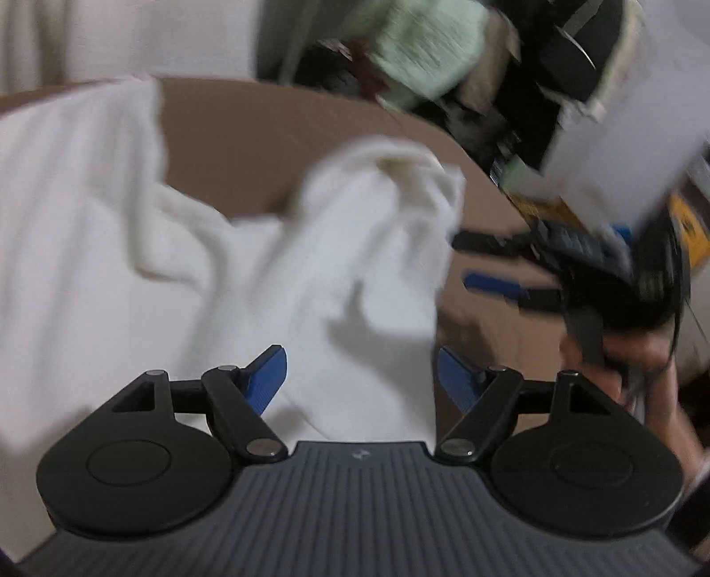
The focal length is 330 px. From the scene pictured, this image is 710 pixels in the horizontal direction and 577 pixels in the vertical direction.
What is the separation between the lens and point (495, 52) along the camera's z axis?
2.682ft

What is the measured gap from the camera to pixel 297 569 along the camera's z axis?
3.4cm

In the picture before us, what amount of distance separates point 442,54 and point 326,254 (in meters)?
0.90

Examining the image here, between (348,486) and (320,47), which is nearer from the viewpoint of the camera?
(348,486)

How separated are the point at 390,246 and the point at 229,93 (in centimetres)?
34.9

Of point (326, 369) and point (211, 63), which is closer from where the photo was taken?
point (326, 369)

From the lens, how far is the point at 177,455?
0.05 meters

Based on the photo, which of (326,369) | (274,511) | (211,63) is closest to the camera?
(274,511)

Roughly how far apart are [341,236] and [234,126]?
0.715 feet

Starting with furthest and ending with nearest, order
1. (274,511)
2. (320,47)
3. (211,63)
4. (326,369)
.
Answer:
1. (320,47)
2. (211,63)
3. (326,369)
4. (274,511)

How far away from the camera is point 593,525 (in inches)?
1.35

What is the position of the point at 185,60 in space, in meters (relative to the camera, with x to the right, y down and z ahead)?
(-0.358, -0.480, 0.495)

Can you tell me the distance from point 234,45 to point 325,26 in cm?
31.8

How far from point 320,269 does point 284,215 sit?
0.232 feet

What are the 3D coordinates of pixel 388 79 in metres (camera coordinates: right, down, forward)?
(0.098, -0.651, 0.870)

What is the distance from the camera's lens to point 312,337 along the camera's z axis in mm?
227

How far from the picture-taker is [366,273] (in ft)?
0.93

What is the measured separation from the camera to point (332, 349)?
0.746ft

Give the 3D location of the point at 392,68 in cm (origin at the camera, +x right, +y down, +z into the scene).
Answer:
(10.7, -67.0, 83.6)

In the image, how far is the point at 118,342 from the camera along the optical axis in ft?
0.53

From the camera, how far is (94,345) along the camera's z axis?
0.15m

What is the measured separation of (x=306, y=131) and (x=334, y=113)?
0.11 metres

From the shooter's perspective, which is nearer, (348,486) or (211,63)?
(348,486)
